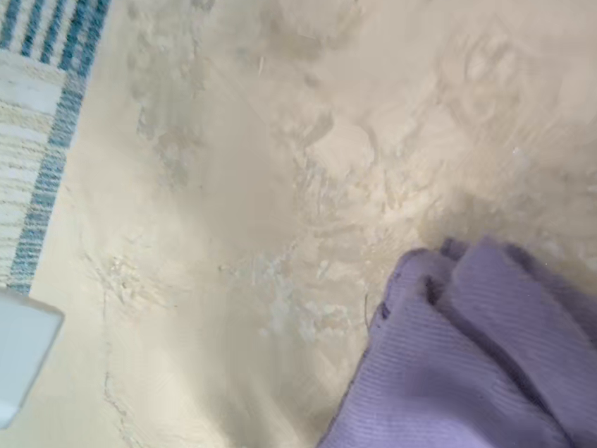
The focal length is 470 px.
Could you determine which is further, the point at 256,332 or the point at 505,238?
the point at 256,332

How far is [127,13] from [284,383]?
27.1 centimetres

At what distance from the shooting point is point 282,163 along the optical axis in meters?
0.24

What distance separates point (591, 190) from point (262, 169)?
15.6cm

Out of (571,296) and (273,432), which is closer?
(571,296)

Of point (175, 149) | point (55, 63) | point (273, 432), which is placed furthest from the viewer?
point (55, 63)

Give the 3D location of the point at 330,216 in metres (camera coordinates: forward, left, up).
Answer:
(0.212, -0.015, 0.003)

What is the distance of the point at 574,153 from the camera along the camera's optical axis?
139 millimetres

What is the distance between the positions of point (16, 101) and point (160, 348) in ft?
0.87

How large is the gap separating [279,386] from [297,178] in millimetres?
91

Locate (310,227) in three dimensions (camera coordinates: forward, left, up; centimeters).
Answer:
(22.0, -0.7, -0.2)

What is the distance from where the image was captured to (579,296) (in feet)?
0.43

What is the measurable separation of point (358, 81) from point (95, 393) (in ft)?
0.88

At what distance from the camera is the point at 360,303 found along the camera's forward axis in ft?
0.64

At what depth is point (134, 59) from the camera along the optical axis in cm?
35.2

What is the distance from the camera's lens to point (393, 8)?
7.81 inches

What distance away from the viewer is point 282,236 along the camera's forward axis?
23.2 cm

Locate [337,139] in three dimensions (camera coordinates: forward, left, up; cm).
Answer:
(21.4, -1.9, 3.5)

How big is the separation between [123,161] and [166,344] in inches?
4.90

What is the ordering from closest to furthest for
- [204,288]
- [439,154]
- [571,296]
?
1. [571,296]
2. [439,154]
3. [204,288]

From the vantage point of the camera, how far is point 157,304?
304 millimetres

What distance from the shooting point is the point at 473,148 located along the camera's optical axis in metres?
0.17

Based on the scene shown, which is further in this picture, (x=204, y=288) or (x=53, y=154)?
(x=53, y=154)
